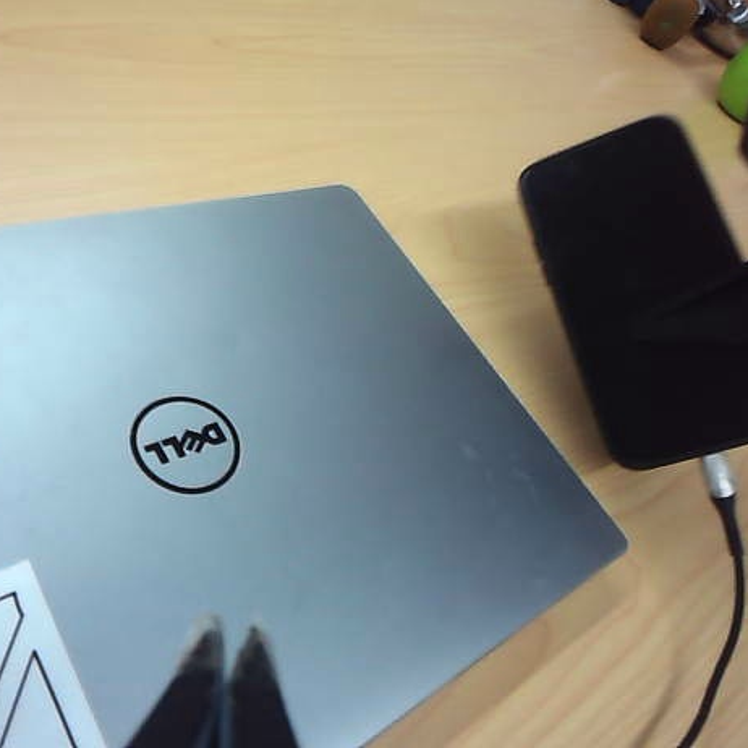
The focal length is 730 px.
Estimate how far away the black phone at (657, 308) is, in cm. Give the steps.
Actual size ≈ 16.4 cm
Edges: (591, 141), (715, 451)
Size in pixels = √((715 - 591)² + (451 - 141)²) = 334 px
Distance from the camera = focal length × actual size / size in pixels = 730 × 16.4 / 334 = 35.8 cm
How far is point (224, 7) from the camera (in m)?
0.512
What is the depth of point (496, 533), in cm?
29.3
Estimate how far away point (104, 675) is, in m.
0.209
